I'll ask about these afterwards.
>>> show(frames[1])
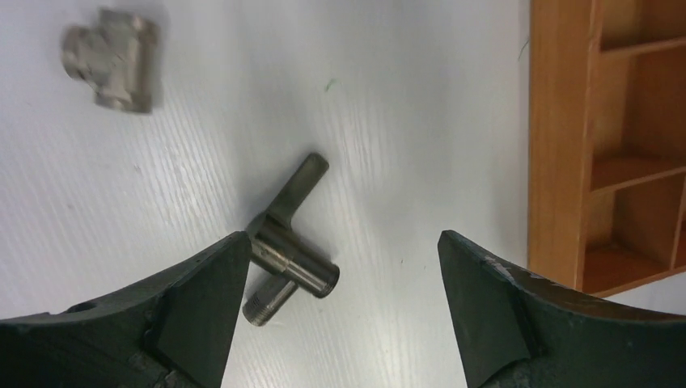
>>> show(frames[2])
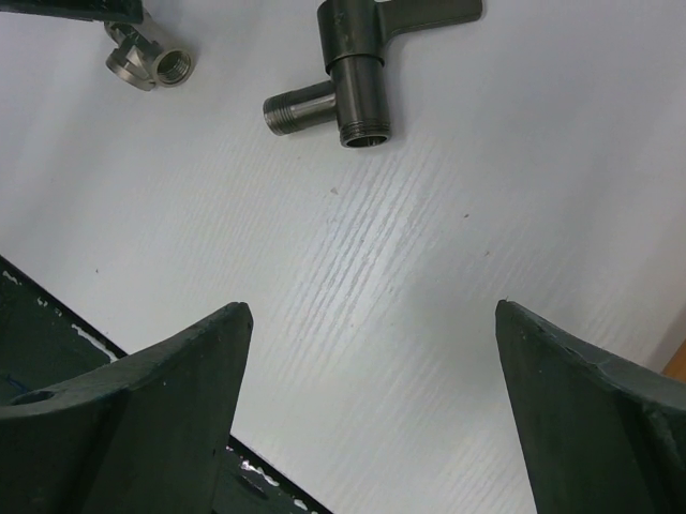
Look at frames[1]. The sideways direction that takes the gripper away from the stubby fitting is right.
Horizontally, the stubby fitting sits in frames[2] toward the left.
